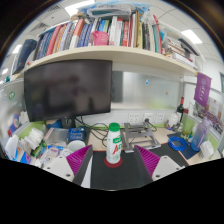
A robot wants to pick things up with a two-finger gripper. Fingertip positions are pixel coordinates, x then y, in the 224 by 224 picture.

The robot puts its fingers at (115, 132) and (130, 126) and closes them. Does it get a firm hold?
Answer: No

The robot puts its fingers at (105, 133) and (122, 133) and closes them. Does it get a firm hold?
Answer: Yes

